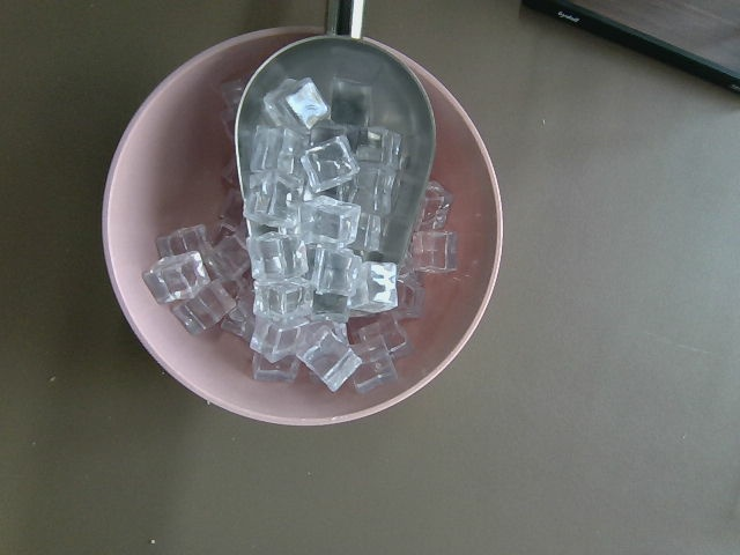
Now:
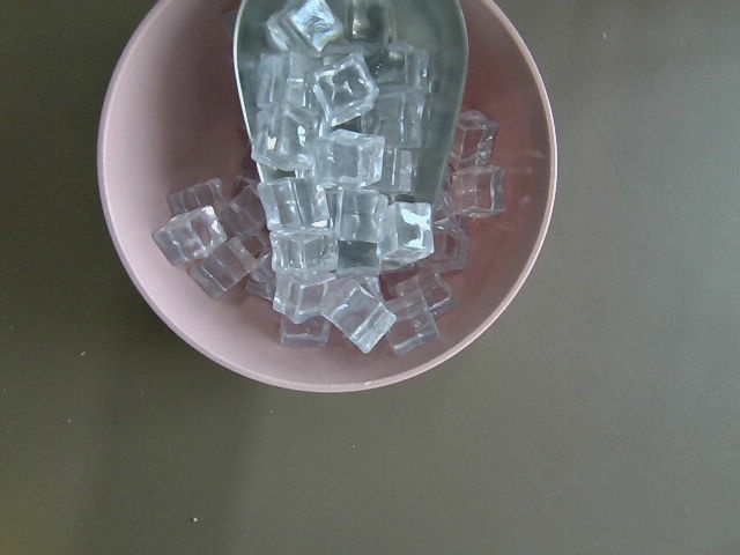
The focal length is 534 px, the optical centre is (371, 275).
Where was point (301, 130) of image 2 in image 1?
[290, 196]
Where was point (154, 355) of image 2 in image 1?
[123, 383]
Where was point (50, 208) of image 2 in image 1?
[30, 239]
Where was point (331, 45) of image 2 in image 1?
[319, 124]
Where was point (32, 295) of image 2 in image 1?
[5, 321]
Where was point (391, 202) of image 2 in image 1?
[363, 261]
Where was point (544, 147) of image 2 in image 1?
[491, 216]
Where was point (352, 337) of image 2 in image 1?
[323, 377]
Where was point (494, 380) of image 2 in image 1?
[438, 416]
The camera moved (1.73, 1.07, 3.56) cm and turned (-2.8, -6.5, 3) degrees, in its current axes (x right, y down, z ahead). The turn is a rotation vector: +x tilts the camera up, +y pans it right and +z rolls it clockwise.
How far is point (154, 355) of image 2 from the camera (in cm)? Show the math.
Match in image 1: (123, 383)
Lens distortion: small
Without the rotation = (123, 383) rotated by (2.8, 6.5, -3) degrees = (200, 363)
Parallax in x = 200 − 154 = 46 px
Pixels from centre = 200 − 371 = -171 px
Depth = (focal length × move right − pixels from centre × move ahead) / parallax = (534 × 1.73 − (-171) × 3.56) / 46 = (923.82 − (-608.76)) / 46 = 1532.58 / 46 = 33.3 cm
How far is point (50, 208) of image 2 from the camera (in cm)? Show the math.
Match in image 1: (30, 239)
Lens distortion: small
Without the rotation = (30, 239) rotated by (2.8, 6.5, -3) degrees = (107, 231)
Parallax in x = 107 − 50 = 57 px
Pixels from centre = 107 − 371 = -264 px
Depth = (focal length × move right − pixels from centre × move ahead) / parallax = (534 × 1.73 − (-264) × 3.56) / 57 = (923.82 − (-939.84)) / 57 = 1863.66 / 57 = 32.7 cm
